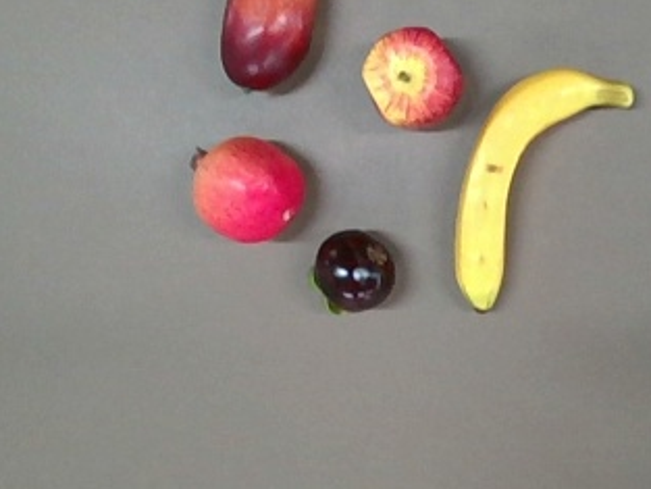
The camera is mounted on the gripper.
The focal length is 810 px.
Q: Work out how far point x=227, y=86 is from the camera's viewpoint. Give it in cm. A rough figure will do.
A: Depth: 64 centimeters.
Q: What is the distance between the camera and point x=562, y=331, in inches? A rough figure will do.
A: Maybe 24 inches.
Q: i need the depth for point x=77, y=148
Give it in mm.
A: Point x=77, y=148 sits about 683 millimeters away.
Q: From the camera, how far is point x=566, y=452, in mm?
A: About 606 millimeters from the camera.
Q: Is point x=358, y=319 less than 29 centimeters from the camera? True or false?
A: False
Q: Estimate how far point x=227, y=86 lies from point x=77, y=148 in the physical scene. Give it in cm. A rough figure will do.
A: ~14 centimeters
